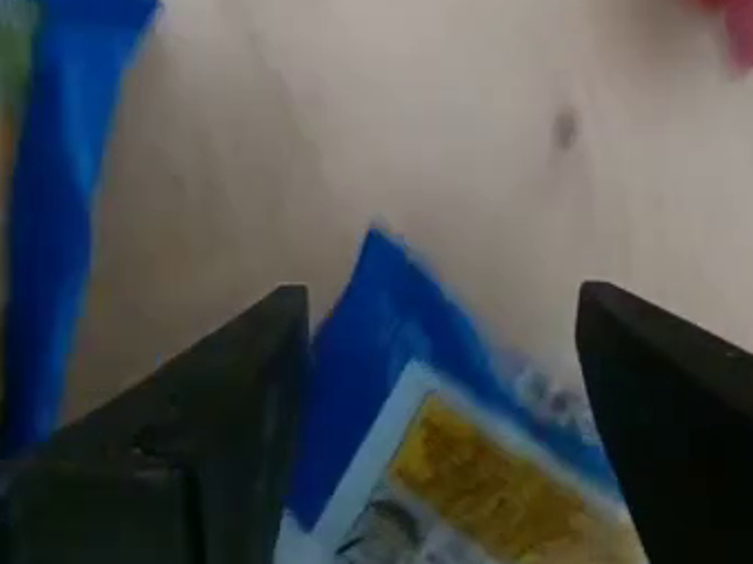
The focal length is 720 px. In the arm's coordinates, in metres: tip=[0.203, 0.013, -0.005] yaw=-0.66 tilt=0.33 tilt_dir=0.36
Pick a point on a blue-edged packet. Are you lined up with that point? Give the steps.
Blue-edged packet: pixel (440, 449)
Spot straight below the gripper: (441, 309)
Offset right in the image ≈ -0.005 m
Offset up in the image ≈ -0.014 m
Image right, in the arm's axes = (cos(yaw), sin(yaw)) = (cos(-0.66), sin(-0.66)) = (0.790, -0.613)
Image up, in the arm's axes = (-sin(yaw), cos(yaw)) = (0.613, 0.790)
Move = offset right · image right + offset up · image up = -0.005 · (0.790, -0.613) + (-0.014) · (0.613, 0.790) = (-0.013, -0.008) m
Target = tip + move = (0.203, 0.013) + (-0.013, -0.008) = (0.190, 0.005) m
Distance to move = √((-0.013)² + (-0.008)²) = 0.015 m
Lined up (within 0.02 m)? 0.015 < 0.02, so yes
